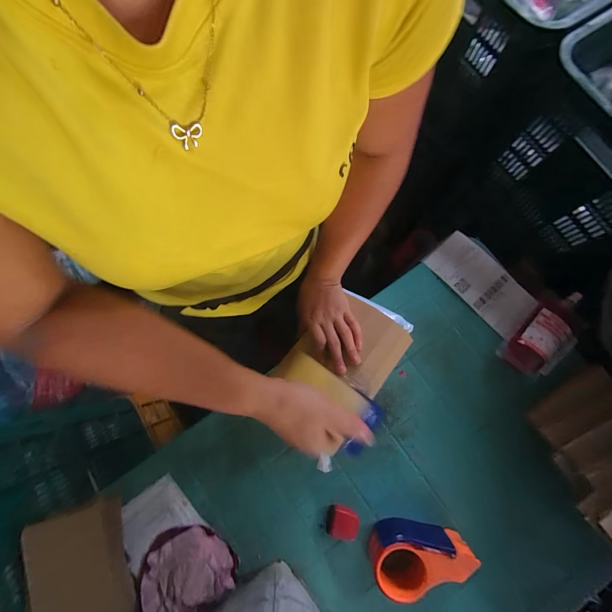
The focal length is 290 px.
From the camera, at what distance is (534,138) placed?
547 mm

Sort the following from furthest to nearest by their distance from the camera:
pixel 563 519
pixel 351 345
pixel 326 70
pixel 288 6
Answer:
1. pixel 563 519
2. pixel 351 345
3. pixel 326 70
4. pixel 288 6

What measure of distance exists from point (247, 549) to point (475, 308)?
59.3cm

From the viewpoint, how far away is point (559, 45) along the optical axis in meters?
0.46

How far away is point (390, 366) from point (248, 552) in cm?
39.7

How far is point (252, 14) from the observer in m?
0.13

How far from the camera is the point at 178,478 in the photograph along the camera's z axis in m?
0.51

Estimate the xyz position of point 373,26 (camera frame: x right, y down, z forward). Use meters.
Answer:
(0.035, -0.144, 0.149)

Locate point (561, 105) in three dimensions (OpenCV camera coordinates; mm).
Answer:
(427, -335, 483)

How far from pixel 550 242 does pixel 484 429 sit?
16.67 inches

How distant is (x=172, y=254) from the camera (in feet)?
0.65

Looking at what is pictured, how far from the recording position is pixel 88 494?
2.092 ft

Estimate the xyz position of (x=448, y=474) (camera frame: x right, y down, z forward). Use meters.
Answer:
(0.252, 0.299, 0.512)

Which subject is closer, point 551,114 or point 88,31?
point 88,31

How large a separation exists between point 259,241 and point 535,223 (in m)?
0.68

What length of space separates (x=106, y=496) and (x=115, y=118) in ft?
2.15

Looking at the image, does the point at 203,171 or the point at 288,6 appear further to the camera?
the point at 203,171

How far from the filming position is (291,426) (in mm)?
266

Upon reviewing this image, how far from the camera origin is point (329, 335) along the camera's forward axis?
430 mm

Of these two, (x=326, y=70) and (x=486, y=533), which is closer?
(x=326, y=70)

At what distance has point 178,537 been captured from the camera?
481mm

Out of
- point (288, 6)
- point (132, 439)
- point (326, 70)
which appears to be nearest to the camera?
point (288, 6)

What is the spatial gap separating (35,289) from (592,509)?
68.8 centimetres
